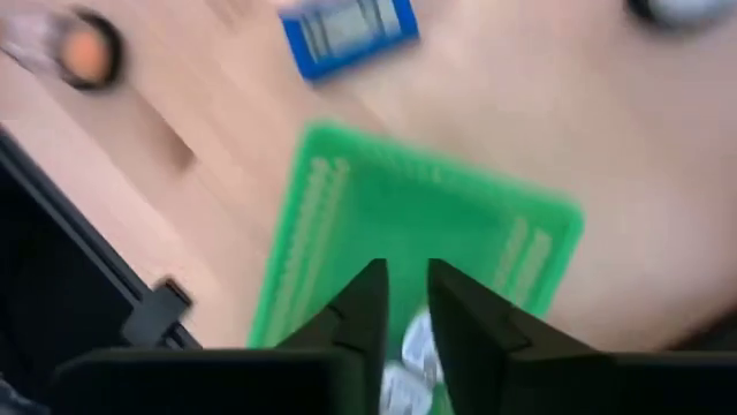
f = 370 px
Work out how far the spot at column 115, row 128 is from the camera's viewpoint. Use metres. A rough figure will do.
About 0.23 m
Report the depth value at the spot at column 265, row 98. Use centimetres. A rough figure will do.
About 21 cm
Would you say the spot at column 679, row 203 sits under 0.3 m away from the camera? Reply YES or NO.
YES
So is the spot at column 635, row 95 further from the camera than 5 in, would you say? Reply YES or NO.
YES
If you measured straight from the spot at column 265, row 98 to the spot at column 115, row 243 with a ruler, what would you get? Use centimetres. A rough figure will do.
About 14 cm
